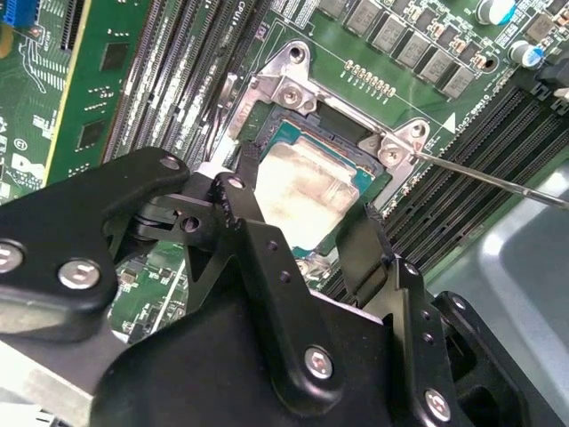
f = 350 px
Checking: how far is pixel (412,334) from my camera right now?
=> Around 8.4 cm
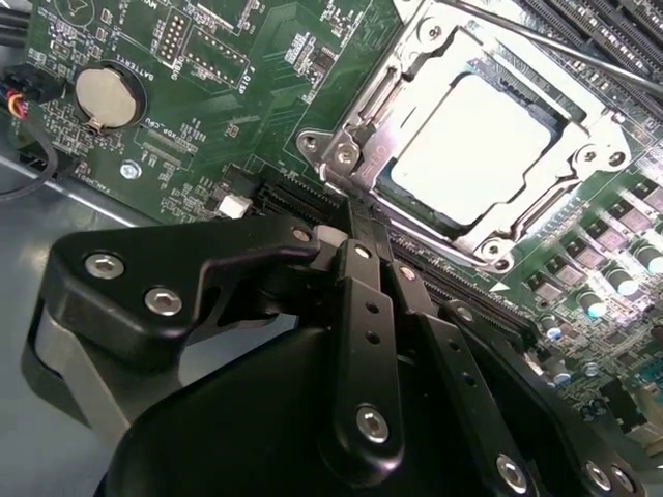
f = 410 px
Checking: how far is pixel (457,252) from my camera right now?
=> Around 16.6 cm
